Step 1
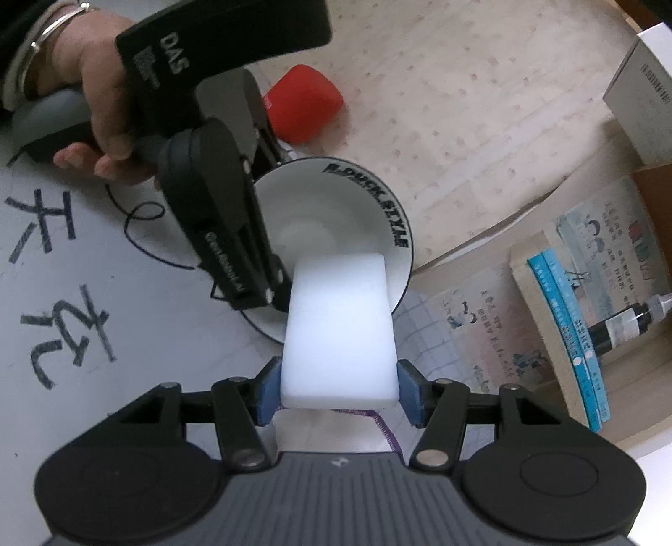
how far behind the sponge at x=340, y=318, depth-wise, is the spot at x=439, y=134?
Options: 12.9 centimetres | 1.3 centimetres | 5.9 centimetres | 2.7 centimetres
12.9 centimetres

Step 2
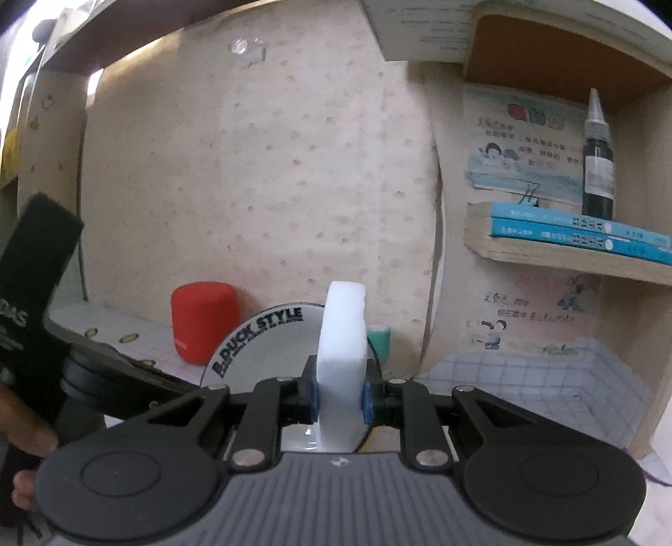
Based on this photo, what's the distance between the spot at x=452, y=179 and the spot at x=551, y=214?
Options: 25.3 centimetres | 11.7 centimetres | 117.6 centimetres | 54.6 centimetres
11.7 centimetres

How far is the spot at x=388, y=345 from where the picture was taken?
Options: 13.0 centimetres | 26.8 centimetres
26.8 centimetres

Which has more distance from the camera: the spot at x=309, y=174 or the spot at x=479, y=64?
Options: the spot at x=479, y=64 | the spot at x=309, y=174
the spot at x=309, y=174

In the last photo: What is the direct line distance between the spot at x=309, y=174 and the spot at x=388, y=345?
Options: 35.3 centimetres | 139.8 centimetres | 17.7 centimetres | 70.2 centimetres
17.7 centimetres

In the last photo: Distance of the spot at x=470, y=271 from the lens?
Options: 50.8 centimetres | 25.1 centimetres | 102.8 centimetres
25.1 centimetres

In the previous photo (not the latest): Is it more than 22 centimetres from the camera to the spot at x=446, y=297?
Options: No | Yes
Yes

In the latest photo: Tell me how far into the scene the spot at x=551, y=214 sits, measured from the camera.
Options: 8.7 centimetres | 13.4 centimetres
13.4 centimetres

